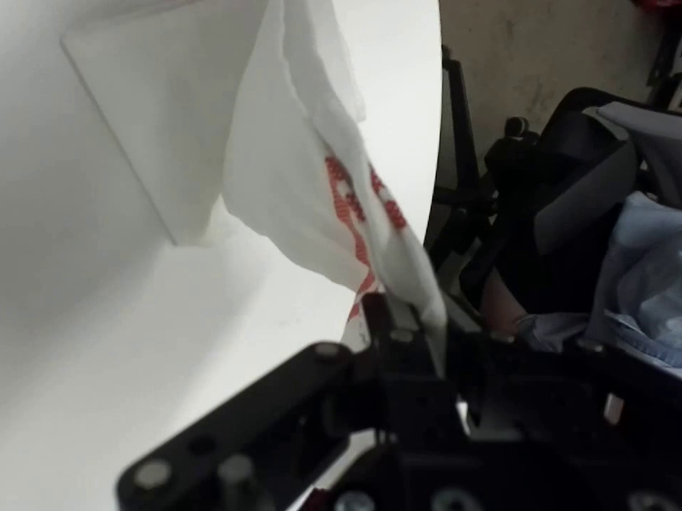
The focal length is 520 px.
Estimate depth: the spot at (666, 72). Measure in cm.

Its depth is about 212.8 centimetres.

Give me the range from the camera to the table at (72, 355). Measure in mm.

Estimated at 313 millimetres.

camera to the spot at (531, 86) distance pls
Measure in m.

1.818 metres from the camera.

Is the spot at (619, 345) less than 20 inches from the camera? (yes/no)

no

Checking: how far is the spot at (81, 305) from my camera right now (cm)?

I'd say 30.9 centimetres.

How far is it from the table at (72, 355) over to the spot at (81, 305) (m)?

Around 0.032 metres, point to point.

